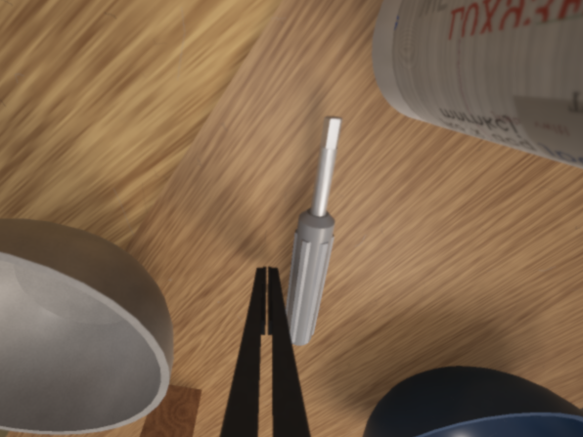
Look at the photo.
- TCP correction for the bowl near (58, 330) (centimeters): left by 10.8; down by 3.4
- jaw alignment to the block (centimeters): left by 6.1; down by 10.7
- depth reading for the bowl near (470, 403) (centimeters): 12.4
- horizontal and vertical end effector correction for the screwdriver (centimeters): right by 1.9; up by 2.3
